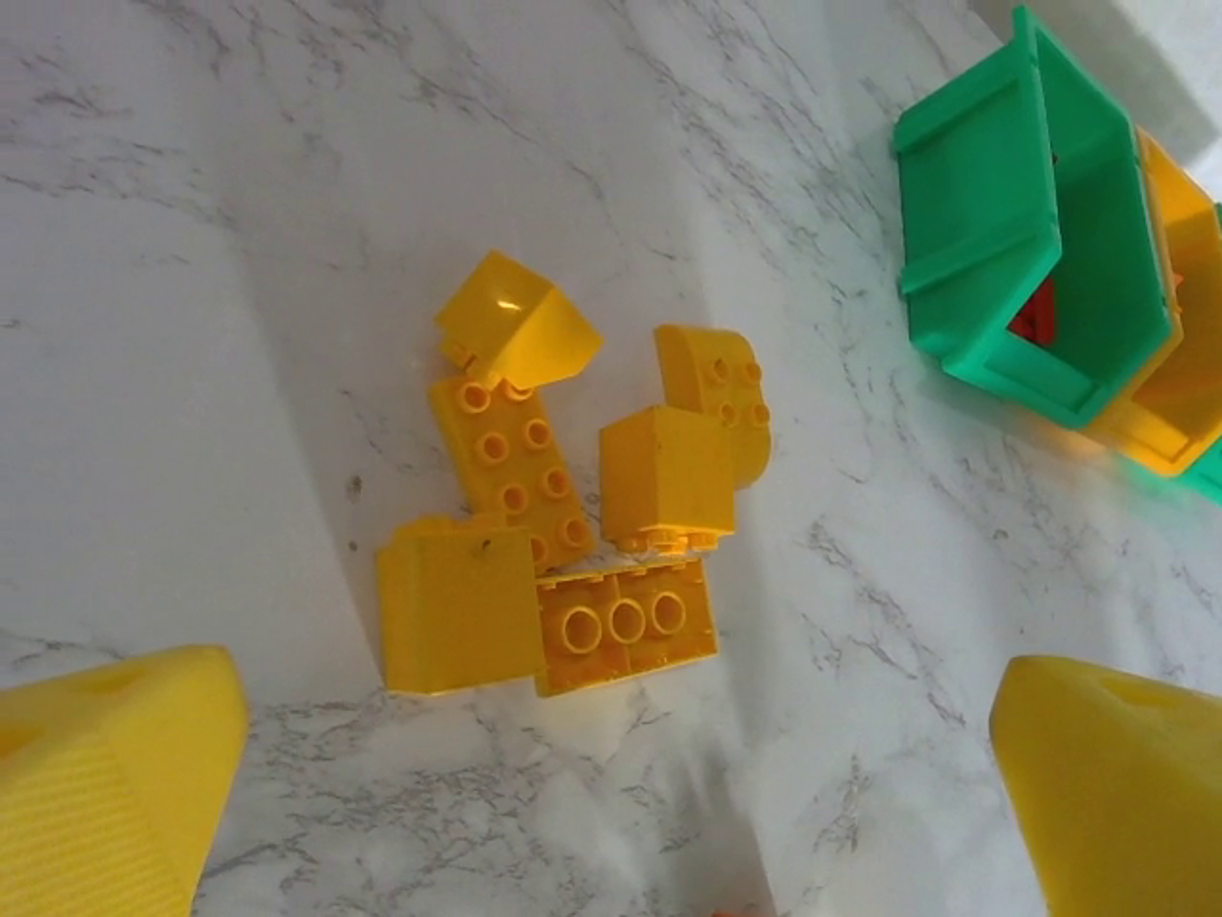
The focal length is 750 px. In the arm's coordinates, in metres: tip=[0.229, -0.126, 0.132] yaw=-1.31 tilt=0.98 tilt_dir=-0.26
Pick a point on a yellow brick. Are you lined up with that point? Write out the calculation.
Yellow brick: pixel (455, 581)
Spot straight below the gripper: (331, 677)
Error right in the picture ≈ 0.019 m
Error up in the picture ≈ 0.023 m
Picture right, in the arm's axes = (cos(yaw), sin(yaw)) = (cos(-1.31), sin(-1.31)) = (0.258, -0.966)
Picture up, in the arm's axes = (-sin(yaw), cos(yaw)) = (0.966, 0.258)
Move = error right × picture right + error up × picture up = 0.019 × (0.258, -0.966) + 0.023 × (0.966, 0.258) = (0.027, -0.012) m
Target = tip + move = (0.229, -0.126) + (0.027, -0.012) = (0.256, -0.138) m
Length of the move = √(0.027² + (-0.012)²) = 0.030 m
Lined up (within 0.02 m)? 0.030 ≥ 0.02, so no
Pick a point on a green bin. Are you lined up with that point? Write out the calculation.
Green bin: pixel (1020, 167)
Spot straight below the gripper: (331, 677)
Error right in the picture ≈ 0.266 m
Error up in the picture ≈ 0.230 m
Picture right, in the arm's axes = (cos(yaw), sin(yaw)) = (cos(-1.31), sin(-1.31)) = (0.258, -0.966)
Picture up, in the arm's axes = (-sin(yaw), cos(yaw)) = (0.966, 0.258)
Move = error right × picture right + error up × picture up = 0.266 × (0.258, -0.966) + 0.230 × (0.966, 0.258) = (0.291, -0.198) m
Target = tip + move = (0.229, -0.126) + (0.291, -0.198) = (0.520, -0.324) m
Length of the move = √(0.291² + (-0.198)²) = 0.352 m
Lined up (within 0.02 m)? 0.352 ≥ 0.02, so no
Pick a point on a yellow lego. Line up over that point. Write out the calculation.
Yellow lego: pixel (510, 325)
Spot straight below the gripper: (331, 677)
Error right in the picture ≈ 0.028 m
Error up in the picture ≈ 0.094 m
Picture right, in the arm's axes = (cos(yaw), sin(yaw)) = (cos(-1.31), sin(-1.31)) = (0.258, -0.966)
Picture up, in the arm's axes = (-sin(yaw), cos(yaw)) = (0.966, 0.258)
Move = error right × picture right + error up × picture up = 0.028 × (0.258, -0.966) + 0.094 × (0.966, 0.258) = (0.098, -0.003) m
Target = tip + move = (0.229, -0.126) + (0.098, -0.003) = (0.327, -0.129) m
Length of the move = √(0.098² + (-0.003)²) = 0.098 m
Lined up before moving (within 0.02 m)? 0.098 ≥ 0.02, so no
